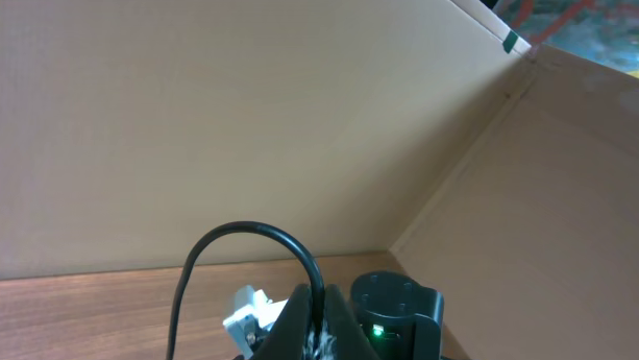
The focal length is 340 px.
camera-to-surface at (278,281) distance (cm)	88.3
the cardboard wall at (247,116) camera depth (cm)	62.8
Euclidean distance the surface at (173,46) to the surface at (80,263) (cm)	47.6
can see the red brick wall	no
